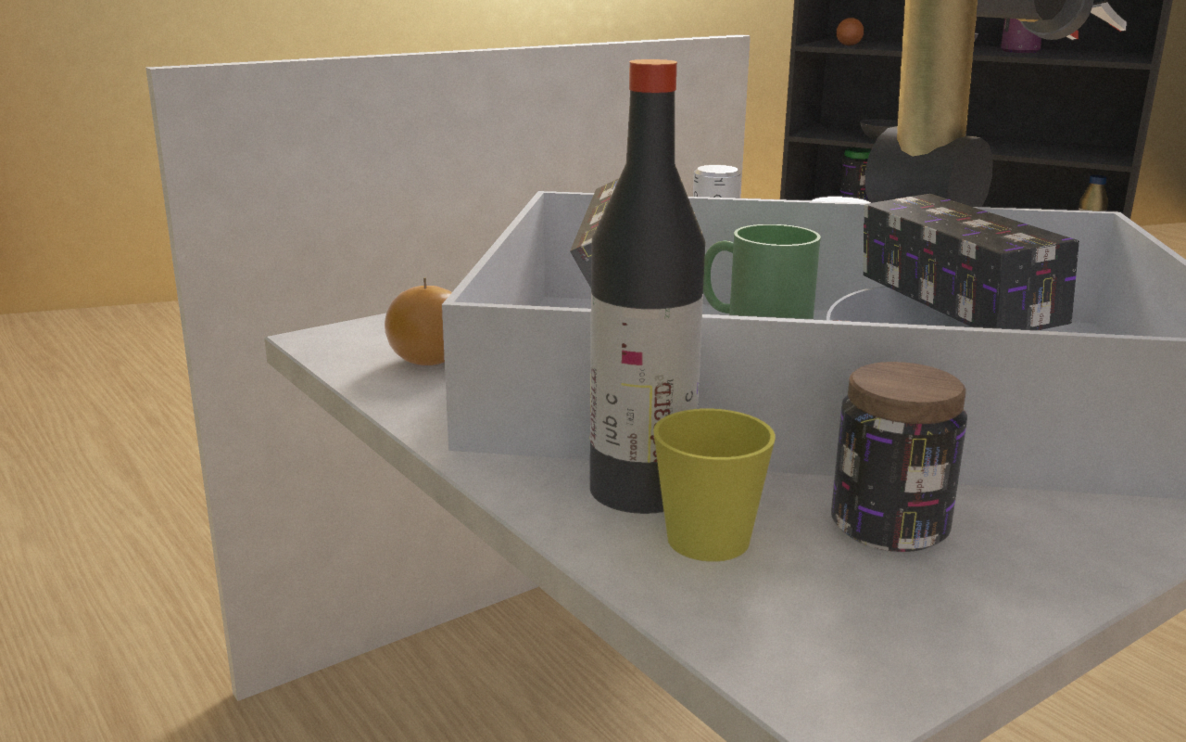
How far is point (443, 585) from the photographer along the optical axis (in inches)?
64.85

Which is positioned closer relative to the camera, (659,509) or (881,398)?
(881,398)

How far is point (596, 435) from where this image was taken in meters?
0.757

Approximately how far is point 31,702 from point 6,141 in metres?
1.913

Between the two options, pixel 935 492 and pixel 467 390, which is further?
pixel 467 390

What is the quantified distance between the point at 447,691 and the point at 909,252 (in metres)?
0.919

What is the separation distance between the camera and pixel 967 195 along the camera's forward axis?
1.181 m

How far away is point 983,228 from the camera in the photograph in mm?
918

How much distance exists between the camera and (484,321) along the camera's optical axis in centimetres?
80.5

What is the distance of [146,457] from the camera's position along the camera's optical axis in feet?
7.197

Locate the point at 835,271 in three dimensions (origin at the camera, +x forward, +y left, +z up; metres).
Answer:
(1.155, -0.258, 0.106)

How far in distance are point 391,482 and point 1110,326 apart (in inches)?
37.11

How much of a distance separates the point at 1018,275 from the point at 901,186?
353mm

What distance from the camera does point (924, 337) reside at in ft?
2.509

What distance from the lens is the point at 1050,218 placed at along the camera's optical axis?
110.5 centimetres

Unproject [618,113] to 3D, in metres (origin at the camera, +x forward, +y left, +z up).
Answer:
(1.572, -0.037, 0.373)

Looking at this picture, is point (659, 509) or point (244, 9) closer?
point (659, 509)
